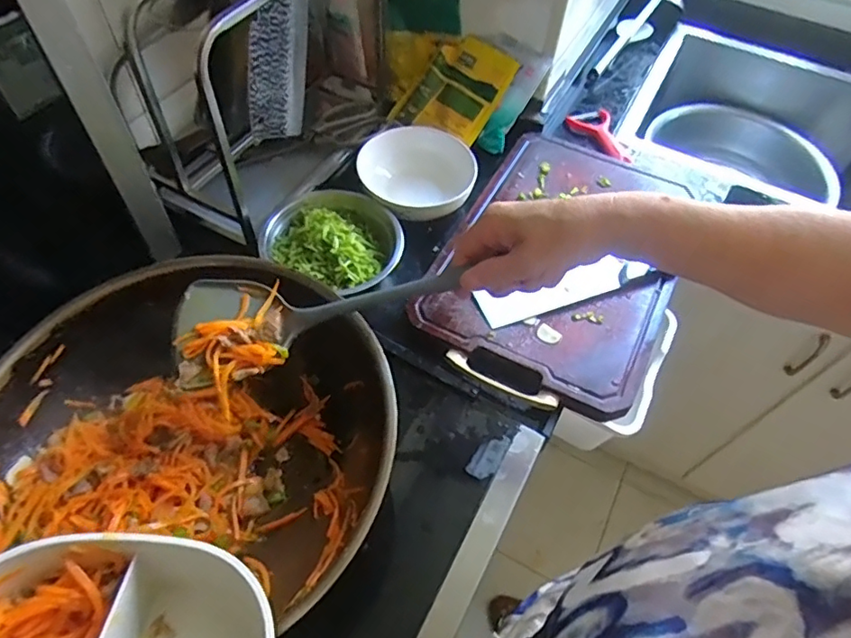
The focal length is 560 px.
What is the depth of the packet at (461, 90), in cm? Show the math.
Edge pixels: (389, 66), (519, 66)
True span ≈ 18.2 cm
Span in the image = 519 - 389 = 130 px
Depth = focal length · true span / span in the image = 560 · 18.2 / 130 = 78.4 cm
